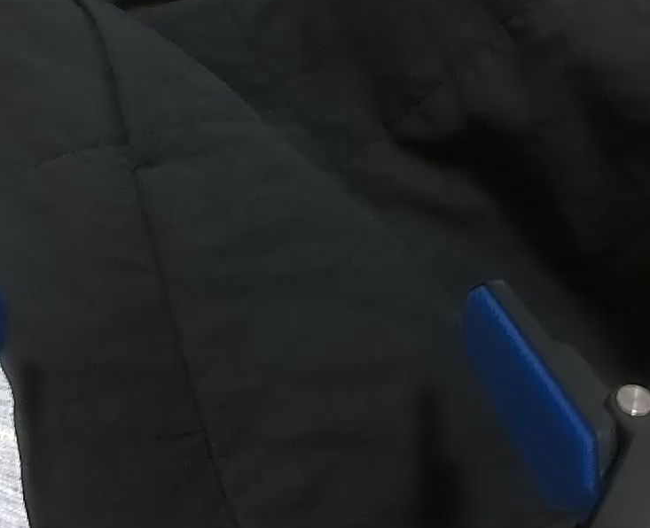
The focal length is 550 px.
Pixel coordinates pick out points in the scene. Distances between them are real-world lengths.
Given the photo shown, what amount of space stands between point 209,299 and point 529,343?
0.252ft

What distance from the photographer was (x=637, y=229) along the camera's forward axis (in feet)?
0.501

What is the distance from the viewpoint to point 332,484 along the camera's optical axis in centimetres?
12.3

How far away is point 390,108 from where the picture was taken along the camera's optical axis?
19.0cm

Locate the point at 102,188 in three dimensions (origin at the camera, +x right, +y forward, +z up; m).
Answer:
(-0.062, 0.141, 0.020)

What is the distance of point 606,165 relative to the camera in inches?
6.03

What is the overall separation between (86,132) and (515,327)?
5.06 inches

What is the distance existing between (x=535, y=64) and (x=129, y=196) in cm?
13.2

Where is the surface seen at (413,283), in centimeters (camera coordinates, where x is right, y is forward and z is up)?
(2.4, 14.7, -0.6)

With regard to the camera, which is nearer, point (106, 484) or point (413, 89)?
point (106, 484)

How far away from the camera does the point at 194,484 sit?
4.62 inches

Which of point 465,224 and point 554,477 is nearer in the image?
point 554,477

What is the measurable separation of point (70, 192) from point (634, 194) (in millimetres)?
169

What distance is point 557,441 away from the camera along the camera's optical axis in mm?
78

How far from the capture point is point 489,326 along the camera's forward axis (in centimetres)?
10.5

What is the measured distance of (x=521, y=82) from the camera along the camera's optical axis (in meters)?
0.163

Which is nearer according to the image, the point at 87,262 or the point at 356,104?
the point at 87,262

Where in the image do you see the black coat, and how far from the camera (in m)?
(299,73), 0.203 m
